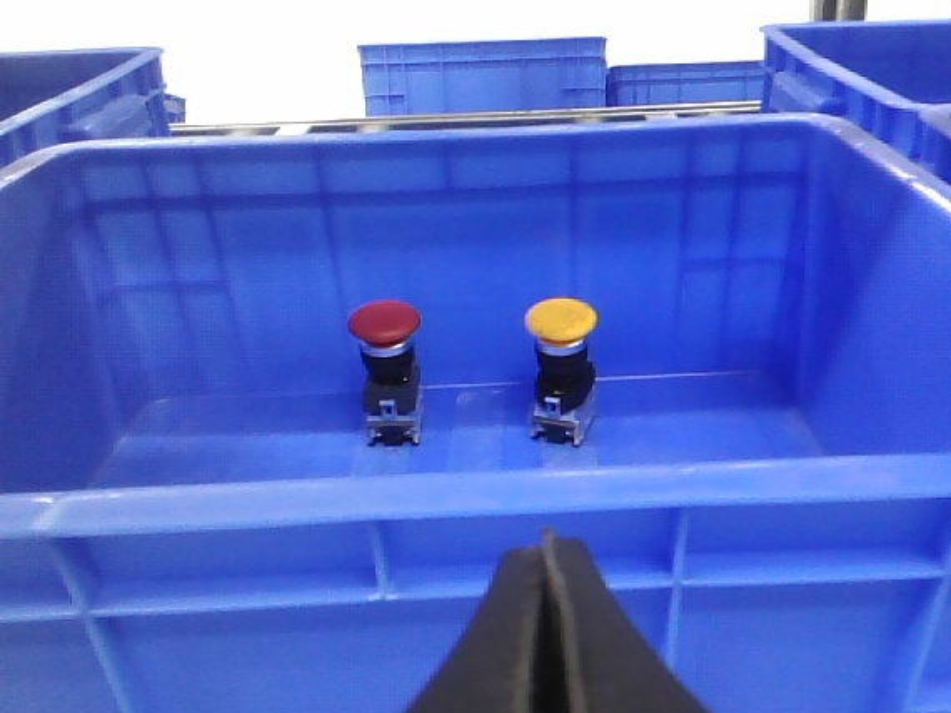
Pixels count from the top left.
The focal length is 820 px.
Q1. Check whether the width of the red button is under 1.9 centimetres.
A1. No.

